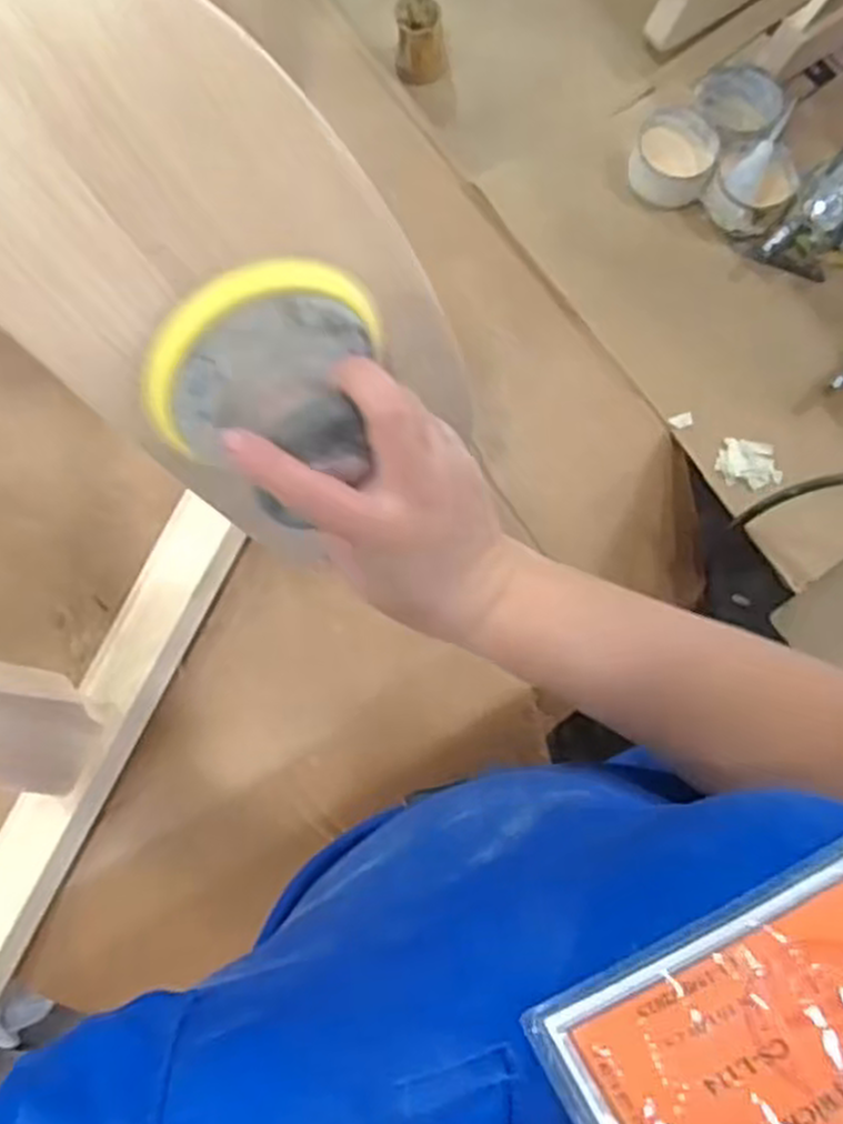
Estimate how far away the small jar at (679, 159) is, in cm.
89.1
